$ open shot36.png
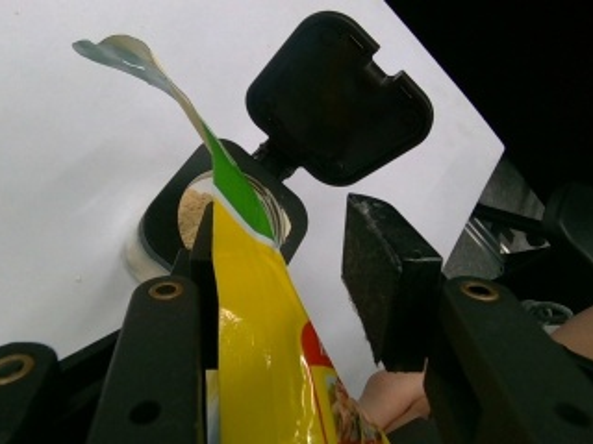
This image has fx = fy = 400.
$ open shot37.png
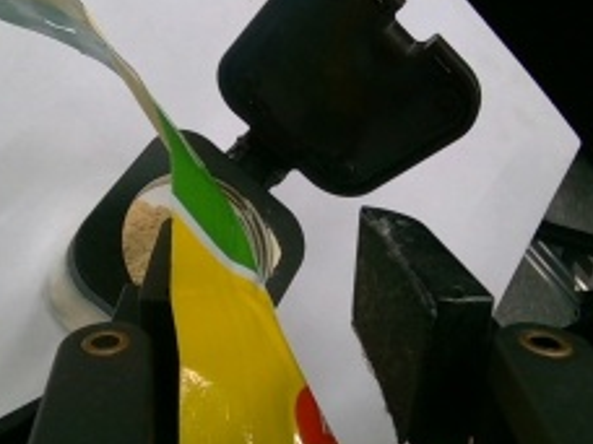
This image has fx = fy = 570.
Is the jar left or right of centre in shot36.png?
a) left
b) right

a) left

